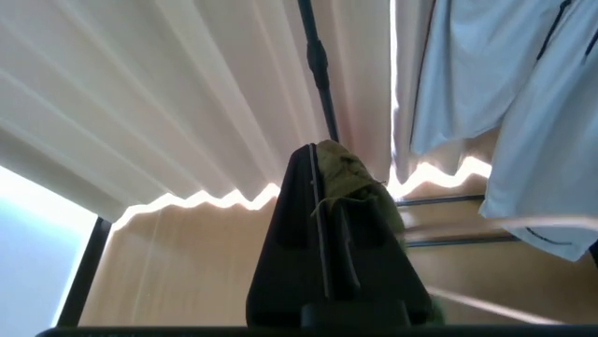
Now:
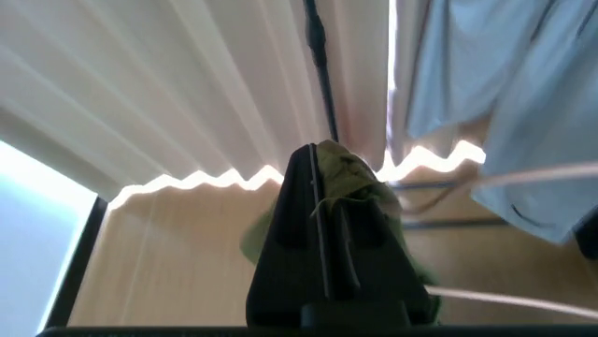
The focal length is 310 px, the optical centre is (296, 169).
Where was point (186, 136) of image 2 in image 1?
[188, 156]
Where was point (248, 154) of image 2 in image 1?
[250, 173]
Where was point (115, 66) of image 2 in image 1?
[117, 90]
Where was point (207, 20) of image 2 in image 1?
[208, 43]
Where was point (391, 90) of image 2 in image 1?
[394, 108]
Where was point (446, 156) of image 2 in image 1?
[452, 173]
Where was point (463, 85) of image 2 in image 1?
[468, 102]
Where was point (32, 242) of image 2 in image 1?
[34, 266]
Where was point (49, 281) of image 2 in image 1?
[50, 304]
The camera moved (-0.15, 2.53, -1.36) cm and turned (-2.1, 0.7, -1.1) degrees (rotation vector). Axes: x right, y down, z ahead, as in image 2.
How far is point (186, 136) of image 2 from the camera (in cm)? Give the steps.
Match in image 1: (188, 156)
Lens distortion: small
With the camera's turn undone = (188, 156) rotated by (2.1, -0.7, 1.1) degrees = (184, 142)
Disparity in y = 142 − 136 = 6 px, too small to triangulate
Depth by eye ≈ 116.9 cm
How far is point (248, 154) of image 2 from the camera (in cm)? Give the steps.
Match in image 1: (250, 173)
Lens distortion: small
With the camera's turn undone = (250, 173) rotated by (2.1, -0.7, 1.1) degrees = (246, 161)
Disparity in y = 161 − 154 = 7 px, too small to triangulate
Depth by eye ≈ 130.6 cm
